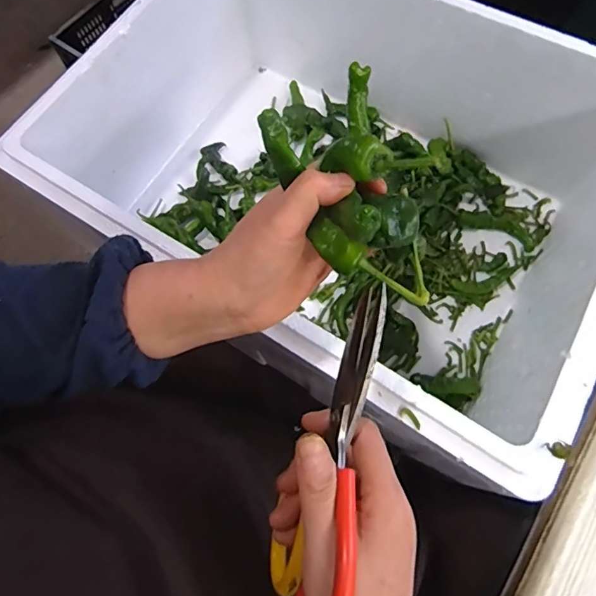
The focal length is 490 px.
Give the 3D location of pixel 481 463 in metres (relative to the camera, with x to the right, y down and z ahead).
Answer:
(0.138, 0.122, 0.393)

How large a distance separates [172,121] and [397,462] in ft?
1.84

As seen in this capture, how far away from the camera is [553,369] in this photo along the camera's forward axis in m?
0.41

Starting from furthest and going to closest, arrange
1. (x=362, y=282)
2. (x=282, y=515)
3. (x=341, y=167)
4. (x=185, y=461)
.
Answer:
(x=362, y=282) > (x=185, y=461) > (x=282, y=515) > (x=341, y=167)

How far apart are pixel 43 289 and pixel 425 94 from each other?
1.876ft

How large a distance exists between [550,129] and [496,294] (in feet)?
0.73

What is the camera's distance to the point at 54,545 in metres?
0.23

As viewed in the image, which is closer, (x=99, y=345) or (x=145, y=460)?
(x=99, y=345)

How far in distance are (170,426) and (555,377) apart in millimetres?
318

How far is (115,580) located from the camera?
0.794 feet

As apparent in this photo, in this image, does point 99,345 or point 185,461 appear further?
point 185,461

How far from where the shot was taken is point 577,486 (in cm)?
44.7

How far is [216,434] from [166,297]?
0.667ft

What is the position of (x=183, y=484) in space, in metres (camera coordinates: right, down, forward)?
(-0.086, 0.135, 0.376)

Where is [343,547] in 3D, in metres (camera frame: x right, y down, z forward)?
(0.022, 0.123, 0.262)

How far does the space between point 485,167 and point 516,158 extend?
0.04 metres

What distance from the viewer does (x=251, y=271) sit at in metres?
0.28

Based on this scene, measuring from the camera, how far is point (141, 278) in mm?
310

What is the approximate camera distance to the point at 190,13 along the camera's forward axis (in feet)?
1.94

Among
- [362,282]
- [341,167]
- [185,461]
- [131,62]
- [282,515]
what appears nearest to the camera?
[341,167]

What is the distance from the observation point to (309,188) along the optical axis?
10.92 inches

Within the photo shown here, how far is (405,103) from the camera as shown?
0.71m
